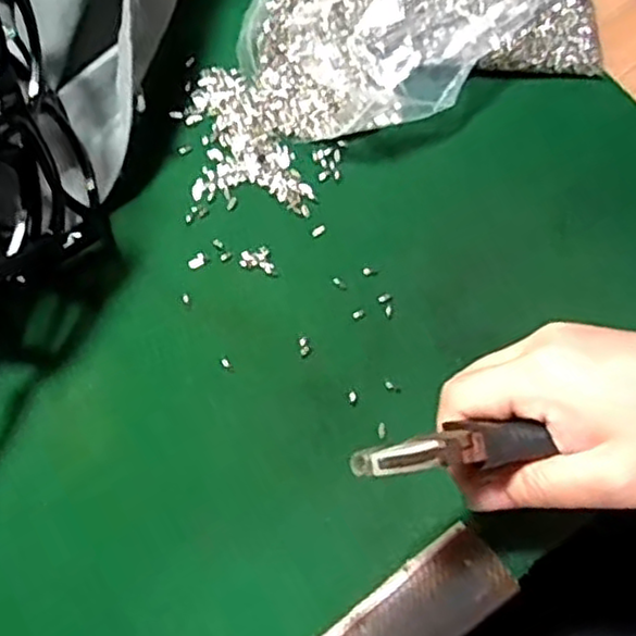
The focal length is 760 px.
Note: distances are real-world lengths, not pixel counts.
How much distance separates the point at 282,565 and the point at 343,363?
91 millimetres

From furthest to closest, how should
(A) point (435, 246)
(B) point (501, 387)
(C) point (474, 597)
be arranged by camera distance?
(A) point (435, 246)
(C) point (474, 597)
(B) point (501, 387)

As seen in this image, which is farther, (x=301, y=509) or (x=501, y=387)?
(x=301, y=509)

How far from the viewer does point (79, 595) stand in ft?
1.059

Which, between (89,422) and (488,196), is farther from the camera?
(488,196)

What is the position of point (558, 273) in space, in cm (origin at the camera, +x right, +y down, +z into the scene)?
(11.1, -2.2, 37.6)

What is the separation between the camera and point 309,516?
342 mm

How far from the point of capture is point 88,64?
0.352 meters

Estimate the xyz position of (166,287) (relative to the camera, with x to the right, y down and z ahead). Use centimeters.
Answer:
(-7.2, -1.4, 35.3)

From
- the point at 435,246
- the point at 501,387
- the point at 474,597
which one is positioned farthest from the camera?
the point at 435,246

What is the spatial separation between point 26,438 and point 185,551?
87mm

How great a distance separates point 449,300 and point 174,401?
13.6 centimetres

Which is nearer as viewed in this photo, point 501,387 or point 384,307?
point 501,387

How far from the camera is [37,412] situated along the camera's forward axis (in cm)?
33.7

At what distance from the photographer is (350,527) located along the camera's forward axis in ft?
1.124

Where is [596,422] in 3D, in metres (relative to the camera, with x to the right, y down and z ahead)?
(0.093, 0.034, 0.278)

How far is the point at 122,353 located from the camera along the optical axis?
0.346 m

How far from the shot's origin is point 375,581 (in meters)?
0.338

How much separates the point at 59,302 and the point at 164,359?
5.7 cm

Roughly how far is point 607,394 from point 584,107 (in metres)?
0.177

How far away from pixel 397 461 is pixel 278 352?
103 mm

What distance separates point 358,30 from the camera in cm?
37.6

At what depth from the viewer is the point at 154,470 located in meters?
0.339
